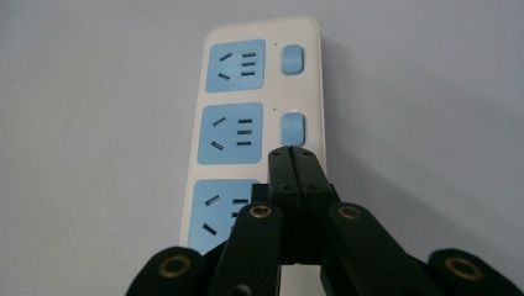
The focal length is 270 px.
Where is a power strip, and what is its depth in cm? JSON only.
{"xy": [261, 100], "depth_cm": 14.3}
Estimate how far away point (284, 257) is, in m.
0.076
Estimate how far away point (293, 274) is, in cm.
9.5
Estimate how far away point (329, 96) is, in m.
0.167
